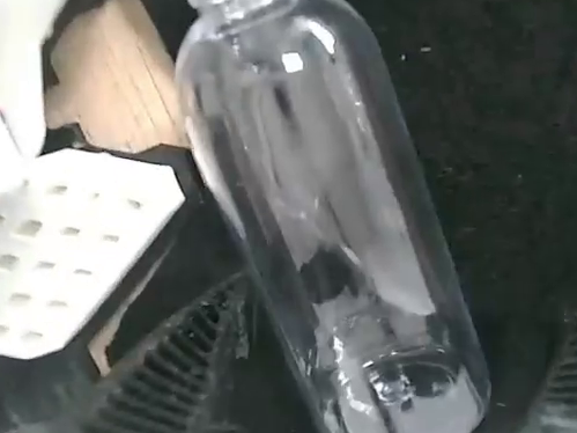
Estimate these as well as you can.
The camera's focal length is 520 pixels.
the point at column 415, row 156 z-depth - 12 centimeters
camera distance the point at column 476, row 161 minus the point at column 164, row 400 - 3 centimeters
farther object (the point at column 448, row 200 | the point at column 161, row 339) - The point at column 448, row 200
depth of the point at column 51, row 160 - 12 centimeters
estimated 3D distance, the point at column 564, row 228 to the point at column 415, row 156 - 4 centimeters
